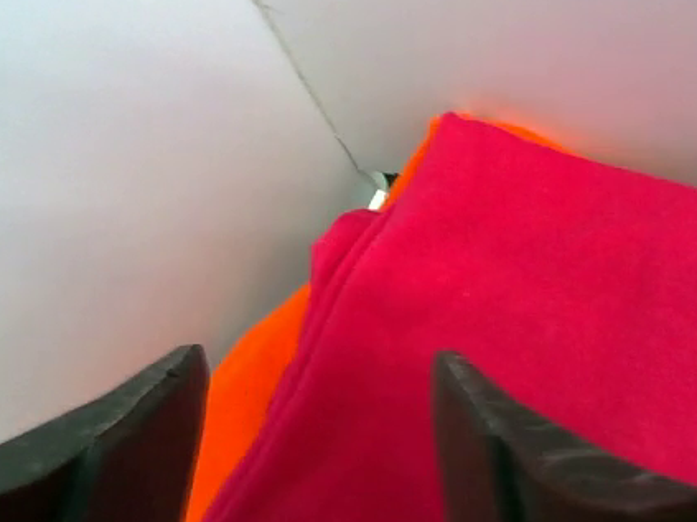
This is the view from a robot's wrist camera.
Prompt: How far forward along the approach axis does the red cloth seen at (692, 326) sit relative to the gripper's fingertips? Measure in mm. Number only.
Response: 19

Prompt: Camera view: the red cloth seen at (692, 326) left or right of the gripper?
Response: right

